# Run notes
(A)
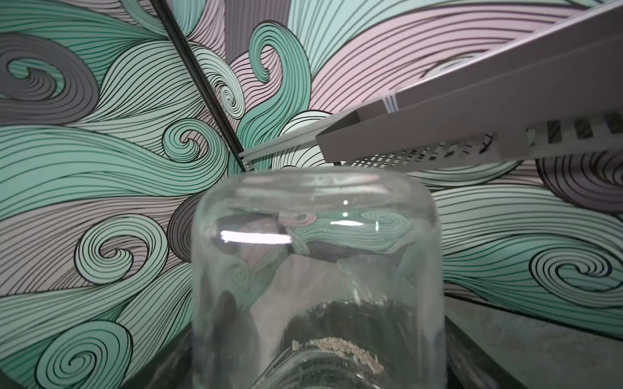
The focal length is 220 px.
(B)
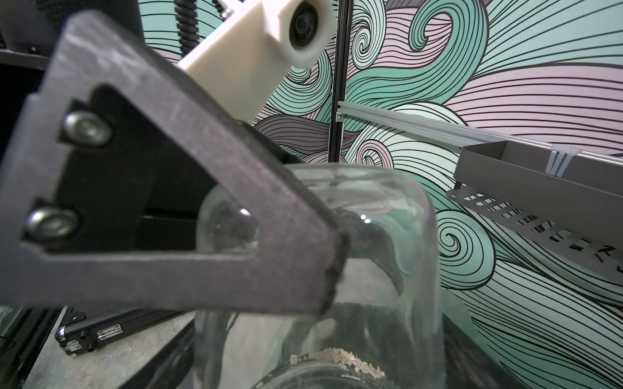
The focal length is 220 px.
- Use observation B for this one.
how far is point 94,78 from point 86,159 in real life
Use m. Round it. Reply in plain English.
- Approximately 0.02 m.
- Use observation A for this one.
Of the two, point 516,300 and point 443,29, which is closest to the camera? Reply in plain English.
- Point 443,29.
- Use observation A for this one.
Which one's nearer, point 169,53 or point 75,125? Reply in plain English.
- That's point 75,125.
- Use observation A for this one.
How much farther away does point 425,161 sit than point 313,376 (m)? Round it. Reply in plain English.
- by 0.16 m
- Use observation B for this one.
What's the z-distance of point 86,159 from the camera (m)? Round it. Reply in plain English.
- Depth: 0.05 m.
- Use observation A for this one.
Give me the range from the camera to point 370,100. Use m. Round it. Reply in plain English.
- Roughly 0.35 m from the viewpoint.
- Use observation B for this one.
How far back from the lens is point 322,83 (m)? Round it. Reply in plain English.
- 0.66 m from the camera.
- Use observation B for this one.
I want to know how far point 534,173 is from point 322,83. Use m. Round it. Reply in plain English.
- Straight line: 0.57 m.
